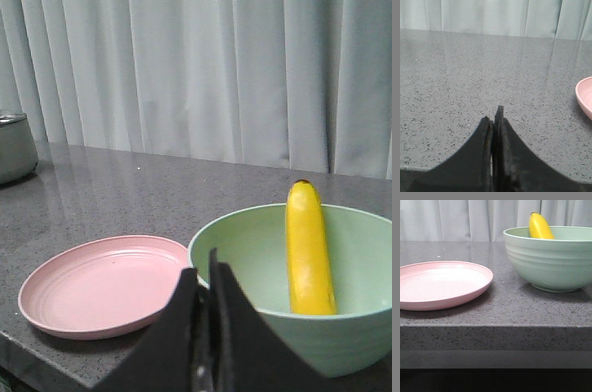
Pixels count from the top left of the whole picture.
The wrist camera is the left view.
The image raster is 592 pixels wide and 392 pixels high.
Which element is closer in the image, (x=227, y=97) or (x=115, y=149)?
(x=227, y=97)

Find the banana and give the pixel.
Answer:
(308,254)

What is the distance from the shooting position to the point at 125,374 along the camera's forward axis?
67 mm

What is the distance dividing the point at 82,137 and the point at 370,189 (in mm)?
899

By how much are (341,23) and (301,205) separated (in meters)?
0.468

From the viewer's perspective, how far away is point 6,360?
44.5cm

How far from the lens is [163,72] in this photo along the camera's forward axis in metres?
0.992

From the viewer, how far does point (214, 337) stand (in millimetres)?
94

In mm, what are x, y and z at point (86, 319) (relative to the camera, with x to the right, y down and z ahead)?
(-117, 132, 437)

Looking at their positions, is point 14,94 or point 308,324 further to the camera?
point 14,94

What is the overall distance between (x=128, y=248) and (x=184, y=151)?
0.520 meters

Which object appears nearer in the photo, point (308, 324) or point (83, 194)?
point (308, 324)

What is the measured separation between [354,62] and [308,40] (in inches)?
3.77

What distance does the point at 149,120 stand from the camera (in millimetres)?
1074

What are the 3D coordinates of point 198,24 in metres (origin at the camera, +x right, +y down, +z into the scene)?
(0.006, -0.382, 0.890)

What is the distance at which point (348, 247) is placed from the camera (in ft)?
1.362

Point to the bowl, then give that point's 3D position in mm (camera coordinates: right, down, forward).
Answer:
[365, 327], at (112, 87, 270)

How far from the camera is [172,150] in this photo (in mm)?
1064

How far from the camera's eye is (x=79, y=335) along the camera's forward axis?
392 mm
